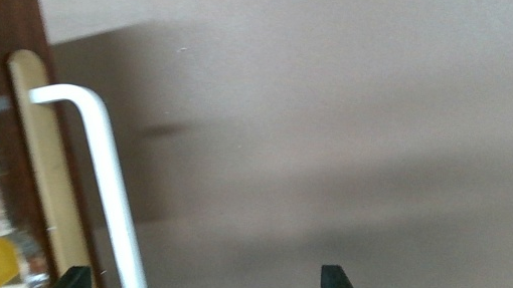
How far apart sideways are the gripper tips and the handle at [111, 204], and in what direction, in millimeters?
Left: 47 millimeters

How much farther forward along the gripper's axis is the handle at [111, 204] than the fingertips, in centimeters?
2.4 centimeters

